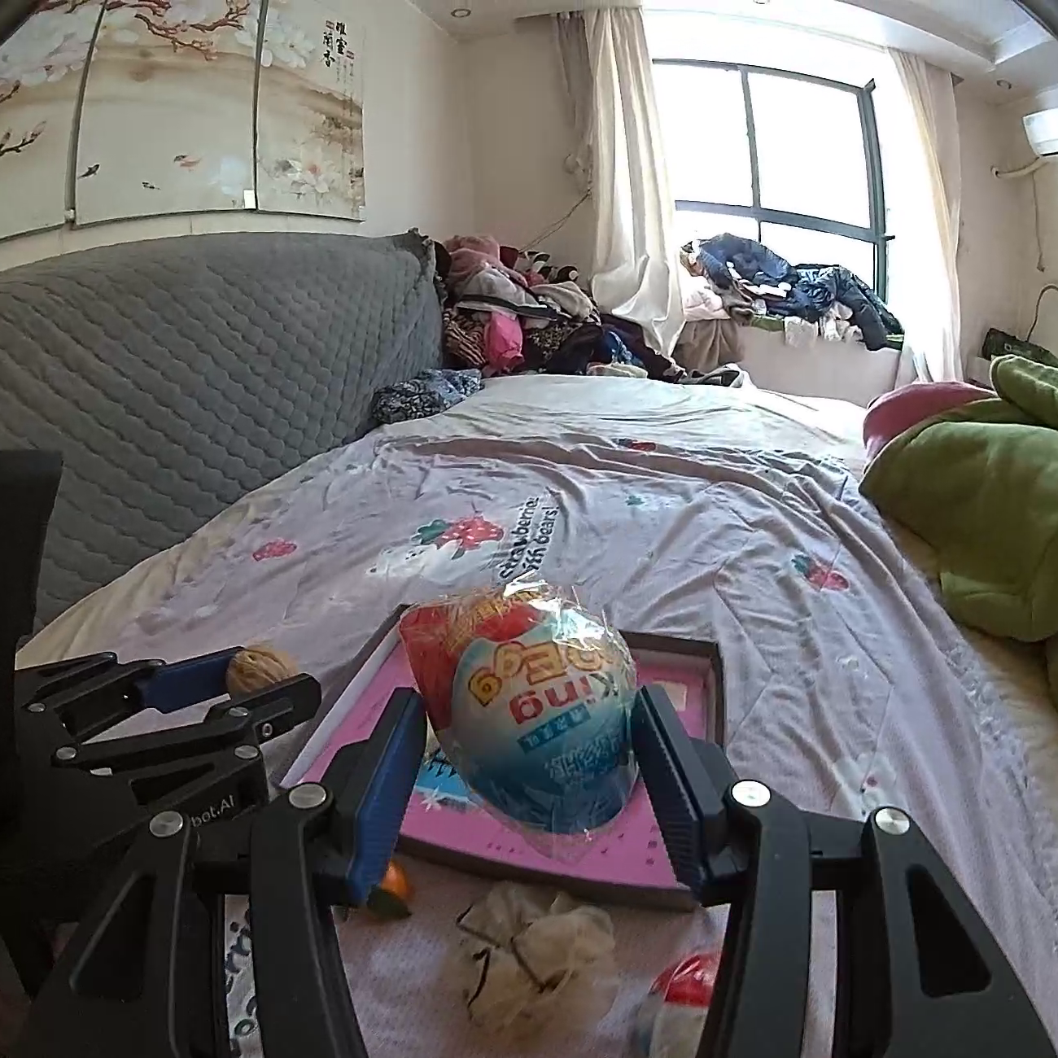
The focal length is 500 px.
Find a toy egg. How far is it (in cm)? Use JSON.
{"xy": [537, 736], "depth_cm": 10.1}
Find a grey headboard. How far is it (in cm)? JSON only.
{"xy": [185, 369], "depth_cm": 71.2}
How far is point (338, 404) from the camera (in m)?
1.15
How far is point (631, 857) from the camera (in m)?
0.27
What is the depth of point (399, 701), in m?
0.11
